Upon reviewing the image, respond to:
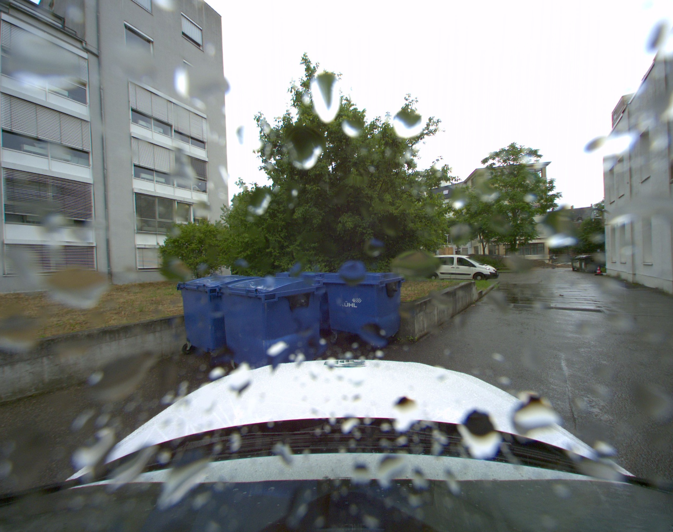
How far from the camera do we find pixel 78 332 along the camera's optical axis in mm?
3450

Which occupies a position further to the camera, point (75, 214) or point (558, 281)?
point (558, 281)

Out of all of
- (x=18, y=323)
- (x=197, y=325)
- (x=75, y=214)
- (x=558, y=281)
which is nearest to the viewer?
(x=197, y=325)

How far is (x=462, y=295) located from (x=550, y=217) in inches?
2400

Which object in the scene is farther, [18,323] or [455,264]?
[455,264]

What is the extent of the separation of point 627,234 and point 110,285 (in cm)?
2589

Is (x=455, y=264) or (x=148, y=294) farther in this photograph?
(x=455, y=264)

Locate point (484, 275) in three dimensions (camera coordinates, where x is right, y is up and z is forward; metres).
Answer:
(9.27, -0.71, 16.30)

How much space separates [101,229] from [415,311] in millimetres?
16153

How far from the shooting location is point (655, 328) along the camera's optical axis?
5.17 meters

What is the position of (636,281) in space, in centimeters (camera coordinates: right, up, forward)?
(1443, -83, 1230)

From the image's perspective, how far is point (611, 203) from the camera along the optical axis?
15.9m

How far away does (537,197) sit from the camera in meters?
26.8

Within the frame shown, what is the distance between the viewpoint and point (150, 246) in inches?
577

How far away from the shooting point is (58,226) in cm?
1166

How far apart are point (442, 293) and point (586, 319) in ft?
12.1

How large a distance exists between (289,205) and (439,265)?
13039 millimetres

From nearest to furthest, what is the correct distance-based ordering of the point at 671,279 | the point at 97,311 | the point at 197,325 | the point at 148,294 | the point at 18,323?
1. the point at 197,325
2. the point at 18,323
3. the point at 97,311
4. the point at 148,294
5. the point at 671,279

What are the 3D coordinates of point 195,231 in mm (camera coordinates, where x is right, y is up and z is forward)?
(-7199, 1586, 12408)

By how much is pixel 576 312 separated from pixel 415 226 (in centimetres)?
492

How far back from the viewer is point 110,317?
4.83 m

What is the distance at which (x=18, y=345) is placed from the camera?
2996 mm

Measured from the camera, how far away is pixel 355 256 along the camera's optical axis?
8851mm
